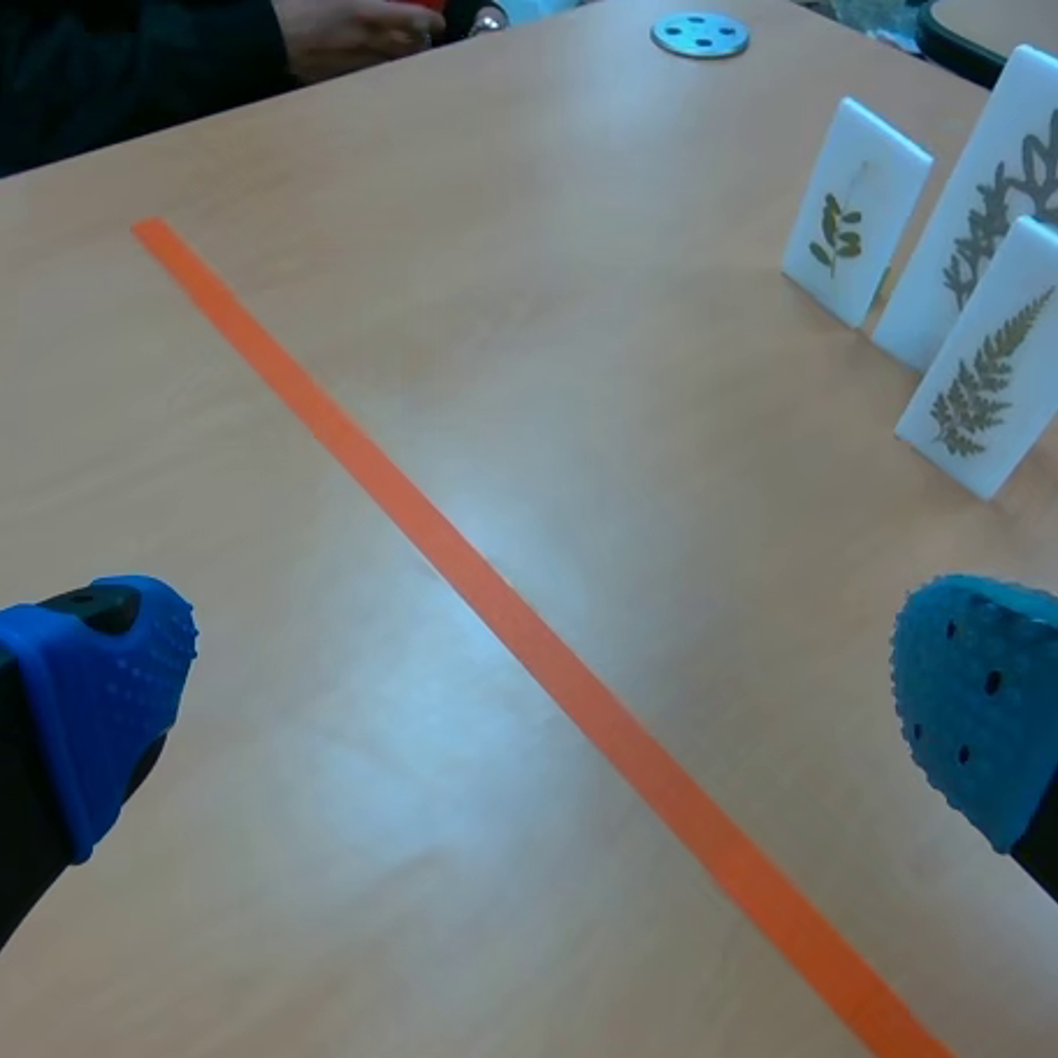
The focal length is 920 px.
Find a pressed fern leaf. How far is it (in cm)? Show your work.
Position in the image: (966, 411)
Endpoints: (945, 447), (1051, 288)
Size in pixels = √((1051 - 945)² + (447 - 288)²) = 191 px
Physical size ≈ 7.8 cm
Depth = focal length × physical size / size in pixels = 920 × 7.8 / 191 = 37.6 cm
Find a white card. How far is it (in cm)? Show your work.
Position in the image: (868, 179)
Endpoints: (815, 295), (890, 125)
Size in pixels = √((890 - 815)² + (295 - 125)²) = 186 px
Physical size ≈ 8.8 cm
Depth = focal length × physical size / size in pixels = 920 × 8.8 / 186 = 43.5 cm
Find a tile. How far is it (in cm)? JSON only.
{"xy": [1045, 312], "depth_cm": 35.3}
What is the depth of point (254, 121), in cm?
55.6
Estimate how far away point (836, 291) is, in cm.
47.5
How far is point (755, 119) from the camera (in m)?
0.58
